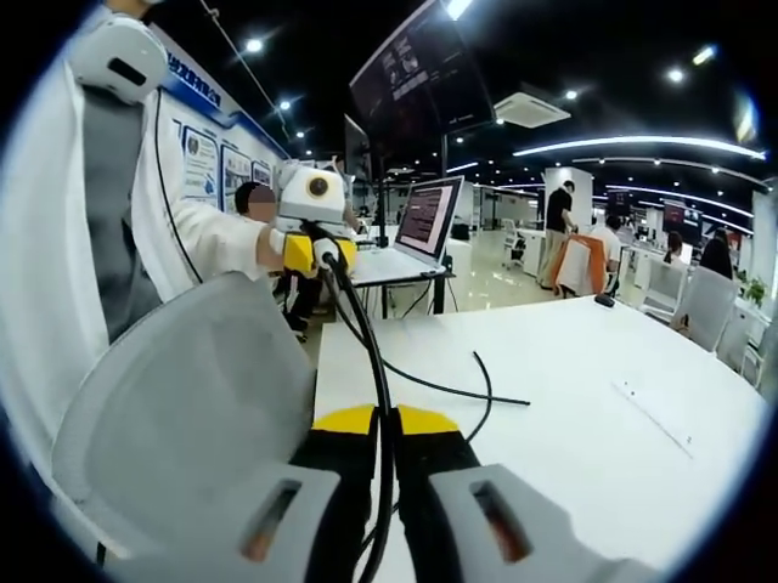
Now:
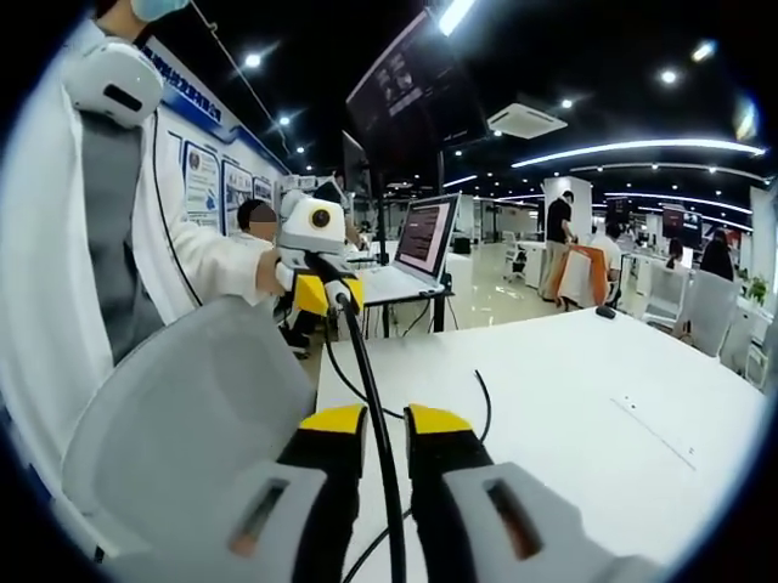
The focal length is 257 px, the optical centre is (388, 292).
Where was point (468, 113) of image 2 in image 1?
[475, 97]
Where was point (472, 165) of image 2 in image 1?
[473, 152]
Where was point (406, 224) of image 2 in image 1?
[408, 206]
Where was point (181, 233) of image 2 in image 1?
[182, 210]
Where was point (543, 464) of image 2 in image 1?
[544, 447]
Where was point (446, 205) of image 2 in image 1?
[449, 188]
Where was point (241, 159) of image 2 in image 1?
[240, 144]
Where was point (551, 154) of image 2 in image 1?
[553, 145]
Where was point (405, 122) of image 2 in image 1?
[409, 105]
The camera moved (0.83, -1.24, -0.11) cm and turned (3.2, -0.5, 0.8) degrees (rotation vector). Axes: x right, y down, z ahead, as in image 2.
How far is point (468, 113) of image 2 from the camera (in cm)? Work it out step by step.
Match in image 1: (475, 97)
Lens distortion: too large to triangulate
Depth: about 42.1 cm
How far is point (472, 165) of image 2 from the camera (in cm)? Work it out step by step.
Match in image 1: (473, 152)
Lens distortion: too large to triangulate
Depth: about 470.1 cm
